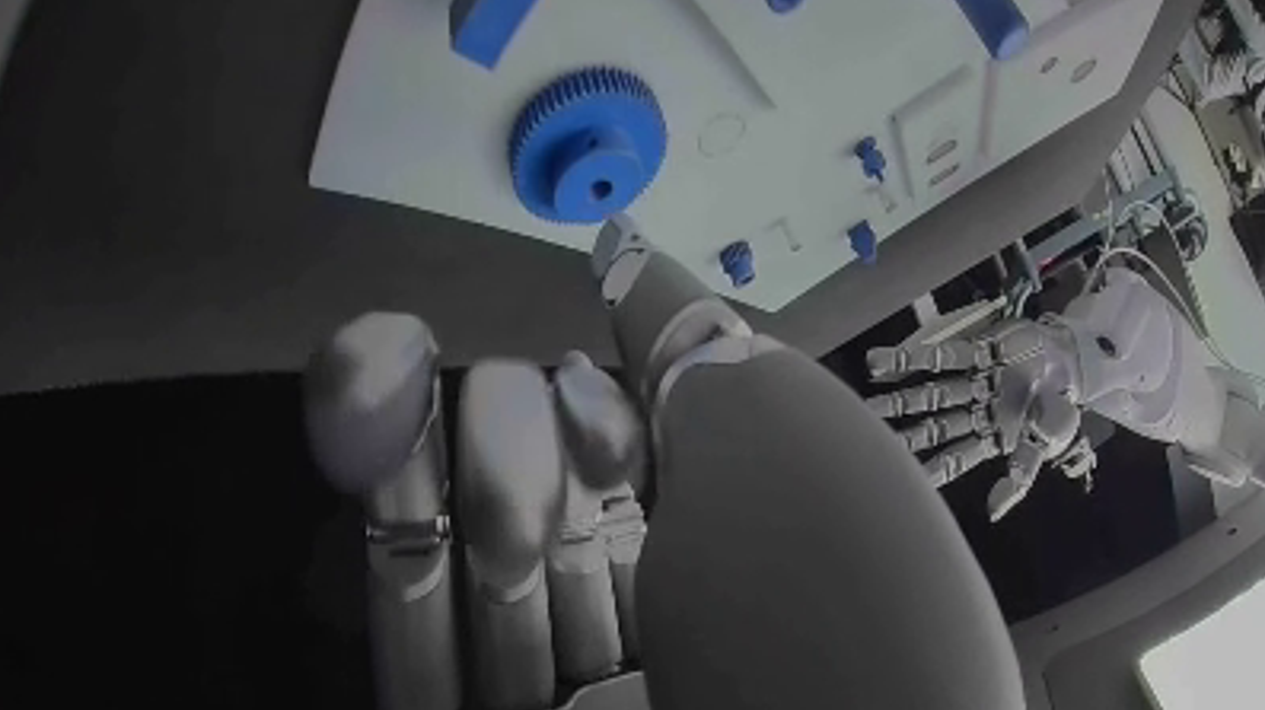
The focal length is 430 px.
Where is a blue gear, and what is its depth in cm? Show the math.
Position in the image: (591, 144)
Endpoints: (587, 71), (587, 221)
Span in pixels = 221 - 71 = 150 px
Actual span ≈ 4.5 cm
Depth = focal length × actual span / span in pixels = 430 × 4.5 / 150 = 12.9 cm
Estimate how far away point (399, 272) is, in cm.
16.6
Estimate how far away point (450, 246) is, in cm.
17.0
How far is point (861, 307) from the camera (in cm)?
57.0
